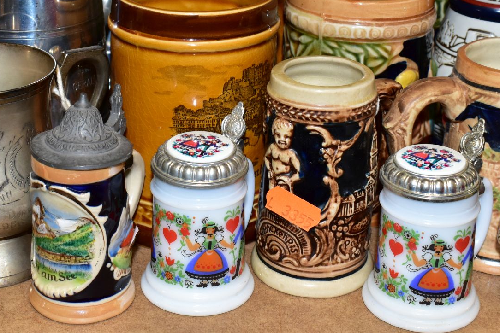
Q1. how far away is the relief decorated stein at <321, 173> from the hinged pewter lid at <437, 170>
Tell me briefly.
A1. Looks like 6 cm.

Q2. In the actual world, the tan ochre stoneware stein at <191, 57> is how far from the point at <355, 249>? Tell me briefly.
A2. Somewhere around 13 cm.

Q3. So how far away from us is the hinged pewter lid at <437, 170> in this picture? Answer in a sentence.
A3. I'd estimate 64 cm.

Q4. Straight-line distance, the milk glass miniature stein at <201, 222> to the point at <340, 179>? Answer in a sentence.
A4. The distance is about 7 cm.

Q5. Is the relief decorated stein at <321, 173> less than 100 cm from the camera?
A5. yes

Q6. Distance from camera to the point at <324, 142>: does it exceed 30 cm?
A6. yes

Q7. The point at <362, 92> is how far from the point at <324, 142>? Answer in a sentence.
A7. I'd say 3 cm.

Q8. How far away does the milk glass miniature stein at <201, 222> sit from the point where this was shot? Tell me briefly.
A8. 66 cm, roughly.

